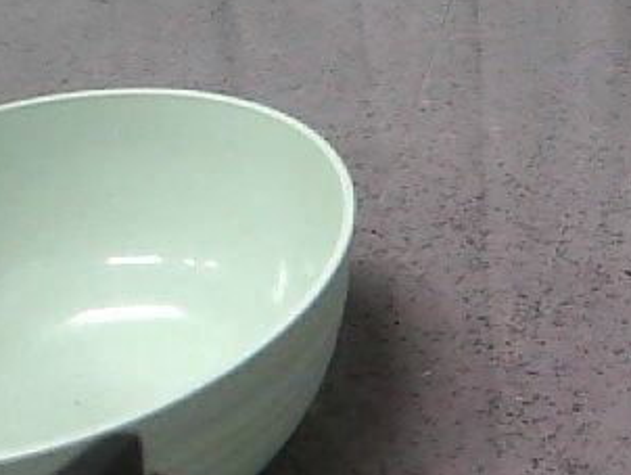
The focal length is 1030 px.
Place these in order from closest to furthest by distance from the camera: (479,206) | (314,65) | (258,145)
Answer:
1. (258,145)
2. (479,206)
3. (314,65)

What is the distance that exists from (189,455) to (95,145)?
17.5 centimetres

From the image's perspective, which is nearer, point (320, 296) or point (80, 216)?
point (320, 296)

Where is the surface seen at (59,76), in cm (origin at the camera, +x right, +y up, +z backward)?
(-15.9, 10.2, -67.6)

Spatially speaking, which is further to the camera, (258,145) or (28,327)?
(28,327)

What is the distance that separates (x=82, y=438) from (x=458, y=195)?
0.29 meters

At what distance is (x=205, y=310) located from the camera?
42.7 cm

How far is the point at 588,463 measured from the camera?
358 millimetres

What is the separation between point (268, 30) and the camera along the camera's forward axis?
2.312 ft

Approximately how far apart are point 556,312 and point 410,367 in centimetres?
6.8

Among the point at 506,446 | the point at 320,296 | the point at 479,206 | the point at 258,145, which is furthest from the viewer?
the point at 479,206

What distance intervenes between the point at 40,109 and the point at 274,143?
95 millimetres

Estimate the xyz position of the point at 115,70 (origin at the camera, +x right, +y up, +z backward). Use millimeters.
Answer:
(-125, 107, -677)

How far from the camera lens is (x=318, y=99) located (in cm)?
61.7

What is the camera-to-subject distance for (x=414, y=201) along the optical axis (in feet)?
1.68

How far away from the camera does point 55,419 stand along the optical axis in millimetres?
398

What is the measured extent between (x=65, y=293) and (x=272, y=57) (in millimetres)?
284

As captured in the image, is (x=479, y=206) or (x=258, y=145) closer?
(x=258, y=145)

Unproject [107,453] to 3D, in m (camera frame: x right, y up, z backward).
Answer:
(-0.021, -0.022, -0.109)

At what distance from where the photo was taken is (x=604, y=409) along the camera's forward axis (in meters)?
0.38

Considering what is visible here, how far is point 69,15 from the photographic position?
757 millimetres

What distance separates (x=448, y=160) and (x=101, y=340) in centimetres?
20.9

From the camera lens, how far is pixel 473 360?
410mm
